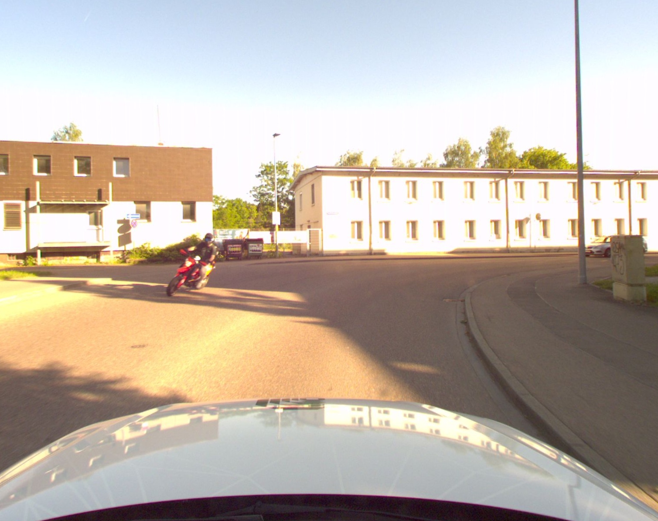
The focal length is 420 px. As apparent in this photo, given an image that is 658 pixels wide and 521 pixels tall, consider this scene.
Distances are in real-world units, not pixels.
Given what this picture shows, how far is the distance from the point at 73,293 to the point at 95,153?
18107 mm

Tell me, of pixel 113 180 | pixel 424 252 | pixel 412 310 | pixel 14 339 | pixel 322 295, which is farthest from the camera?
pixel 424 252

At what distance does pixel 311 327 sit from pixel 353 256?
80.6ft

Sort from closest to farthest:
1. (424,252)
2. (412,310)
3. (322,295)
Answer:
(412,310) < (322,295) < (424,252)

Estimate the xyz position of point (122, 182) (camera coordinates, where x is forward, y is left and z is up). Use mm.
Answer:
(25828, 13405, 4977)

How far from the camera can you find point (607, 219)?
37524 millimetres

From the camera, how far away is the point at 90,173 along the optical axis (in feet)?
83.1

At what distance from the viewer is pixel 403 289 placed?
13.3 meters

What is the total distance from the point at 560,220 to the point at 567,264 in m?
12.3

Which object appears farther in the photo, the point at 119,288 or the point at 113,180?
the point at 113,180

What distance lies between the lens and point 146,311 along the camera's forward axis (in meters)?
8.55

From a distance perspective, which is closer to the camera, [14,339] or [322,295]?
[14,339]

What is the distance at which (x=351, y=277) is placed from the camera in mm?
16953

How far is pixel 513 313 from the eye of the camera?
28.4 ft

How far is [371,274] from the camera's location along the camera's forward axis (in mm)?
18278

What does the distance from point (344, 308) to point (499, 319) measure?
10.2ft

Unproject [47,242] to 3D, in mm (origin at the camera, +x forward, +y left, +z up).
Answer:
(23607, 16885, 1022)

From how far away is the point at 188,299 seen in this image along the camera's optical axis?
10.3 meters

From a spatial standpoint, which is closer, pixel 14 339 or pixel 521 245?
pixel 14 339

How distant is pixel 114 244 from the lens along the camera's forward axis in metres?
25.9

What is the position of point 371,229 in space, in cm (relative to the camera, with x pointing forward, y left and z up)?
(3215, -304, 235)

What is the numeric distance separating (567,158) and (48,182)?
74535mm

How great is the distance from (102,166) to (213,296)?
19.7 metres
